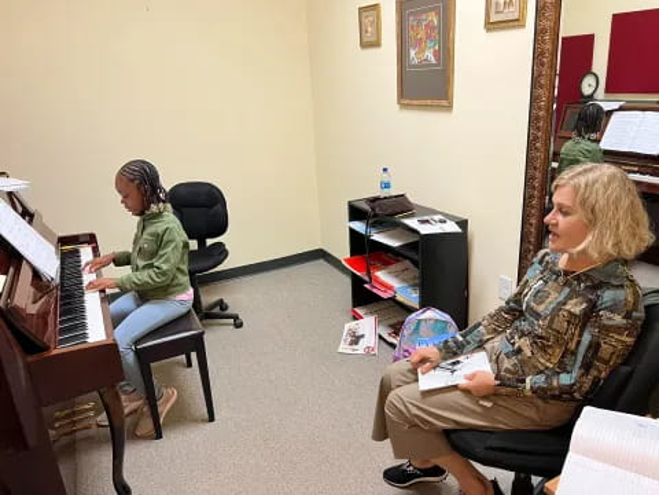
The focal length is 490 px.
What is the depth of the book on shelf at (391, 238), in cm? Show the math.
Opposite edges: (372, 239), (416, 233)
Physical size ≈ 24.0 cm
Size in the image = √((416 - 372)² + (239 - 233)²) = 44 px
Distance from the camera = focal length · physical size / size in the image = 490 · 24.0 / 44 = 267.3 cm
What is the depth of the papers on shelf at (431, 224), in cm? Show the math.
Opposite edges: (401, 219), (461, 231)
Physical size ≈ 30.0 cm
Size in the image = √((461 - 401)² + (231 - 219)²) = 61 px
Distance from the camera = focal length · physical size / size in the image = 490 · 30.0 / 61 = 241.0 cm
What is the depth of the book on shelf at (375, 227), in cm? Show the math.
Opposite edges: (348, 226), (396, 227)
Physical size ≈ 27.5 cm
Size in the image = √((396 - 348)² + (227 - 226)²) = 48 px
Distance from the camera = focal length · physical size / size in the image = 490 · 27.5 / 48 = 280.7 cm
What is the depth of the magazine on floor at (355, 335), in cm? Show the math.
Opposite edges: (338, 345), (377, 345)
Physical size ≈ 22.6 cm
Size in the image = 377 - 338 = 39 px
Distance from the camera = focal length · physical size / size in the image = 490 · 22.6 / 39 = 283.9 cm
